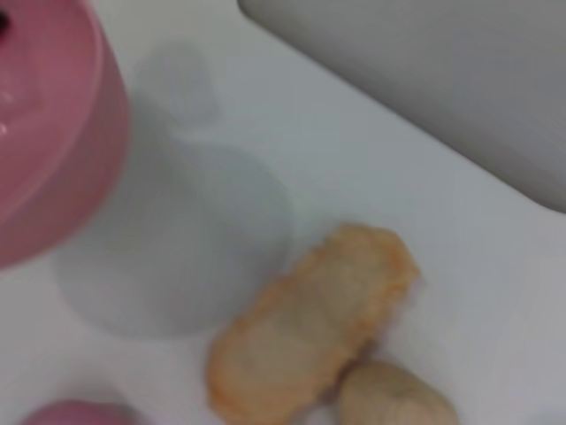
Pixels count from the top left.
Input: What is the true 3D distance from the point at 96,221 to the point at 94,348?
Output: 9.0 cm
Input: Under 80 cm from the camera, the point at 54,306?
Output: yes
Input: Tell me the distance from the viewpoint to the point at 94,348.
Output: 33.4 cm
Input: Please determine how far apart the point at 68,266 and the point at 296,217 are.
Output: 15.6 cm
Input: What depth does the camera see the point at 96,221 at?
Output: 37.8 cm
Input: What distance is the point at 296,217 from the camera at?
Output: 36.8 cm
